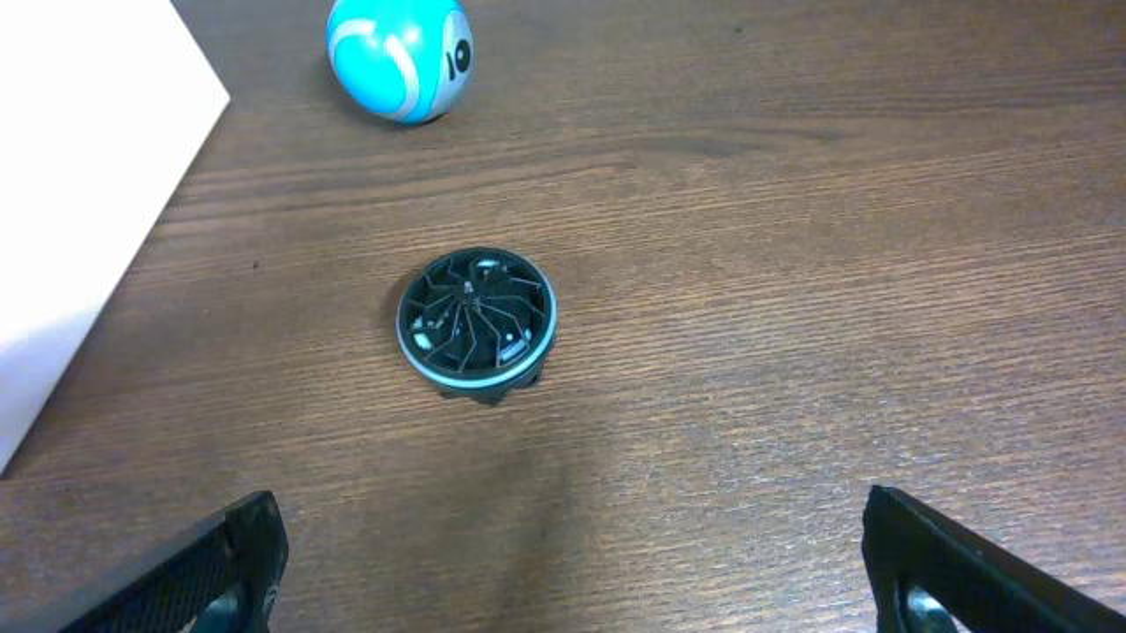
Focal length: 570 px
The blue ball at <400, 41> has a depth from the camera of 219 millimetres.
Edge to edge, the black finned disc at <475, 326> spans 52 millimetres.
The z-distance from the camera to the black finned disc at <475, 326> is 184 millimetres.
